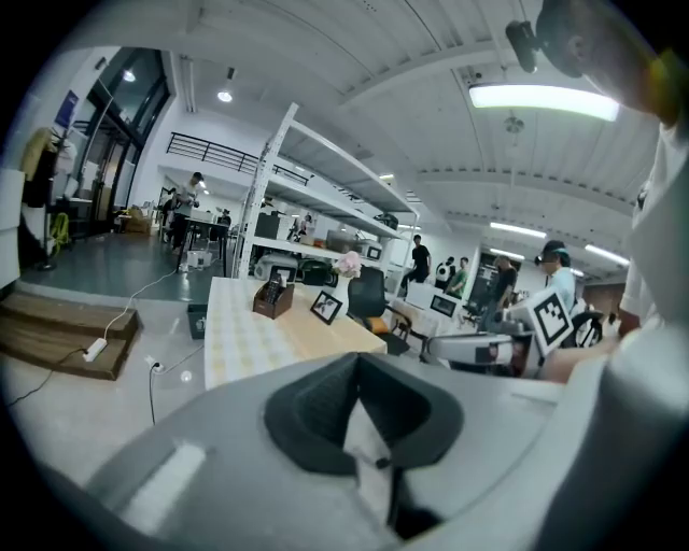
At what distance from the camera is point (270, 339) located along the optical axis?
1.530ft

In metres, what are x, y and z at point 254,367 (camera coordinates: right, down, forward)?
(-0.243, 0.236, 0.336)

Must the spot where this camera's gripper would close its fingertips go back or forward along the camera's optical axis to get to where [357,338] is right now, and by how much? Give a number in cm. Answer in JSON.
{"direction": "forward", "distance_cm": 51.8}

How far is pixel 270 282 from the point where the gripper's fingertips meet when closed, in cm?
61.2

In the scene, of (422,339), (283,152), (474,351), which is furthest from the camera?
(422,339)

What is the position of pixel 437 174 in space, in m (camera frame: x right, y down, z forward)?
(1.530, -1.768, 2.456)

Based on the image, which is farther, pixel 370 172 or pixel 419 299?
pixel 419 299

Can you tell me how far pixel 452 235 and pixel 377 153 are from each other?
3.635 metres

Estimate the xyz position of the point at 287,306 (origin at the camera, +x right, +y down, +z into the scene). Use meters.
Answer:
(-0.290, 0.149, 0.698)

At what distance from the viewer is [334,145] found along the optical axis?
3.540 feet

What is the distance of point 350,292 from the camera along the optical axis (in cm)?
132.7

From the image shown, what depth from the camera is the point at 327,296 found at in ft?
2.459

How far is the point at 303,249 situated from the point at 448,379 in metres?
1.216

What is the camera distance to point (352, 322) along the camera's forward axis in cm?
75.5

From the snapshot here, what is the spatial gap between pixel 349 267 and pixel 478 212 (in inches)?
172.72

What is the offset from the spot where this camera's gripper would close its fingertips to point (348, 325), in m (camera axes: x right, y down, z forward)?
(-0.025, 0.184, 0.604)

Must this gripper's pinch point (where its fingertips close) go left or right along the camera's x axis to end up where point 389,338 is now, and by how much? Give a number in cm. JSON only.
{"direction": "right", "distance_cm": 31.7}

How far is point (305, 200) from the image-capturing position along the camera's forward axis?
1.424 meters

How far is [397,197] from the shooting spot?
1.775m

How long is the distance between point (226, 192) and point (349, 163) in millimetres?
5675

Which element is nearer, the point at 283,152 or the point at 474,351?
the point at 474,351

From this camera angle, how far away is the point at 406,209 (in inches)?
82.12

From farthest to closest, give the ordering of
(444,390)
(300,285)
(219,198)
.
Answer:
(219,198) > (300,285) > (444,390)

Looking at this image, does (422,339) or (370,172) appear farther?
(422,339)

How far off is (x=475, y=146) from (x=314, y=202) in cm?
226.7

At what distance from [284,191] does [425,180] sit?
8.511 ft

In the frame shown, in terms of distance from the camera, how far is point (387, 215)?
209.8 centimetres
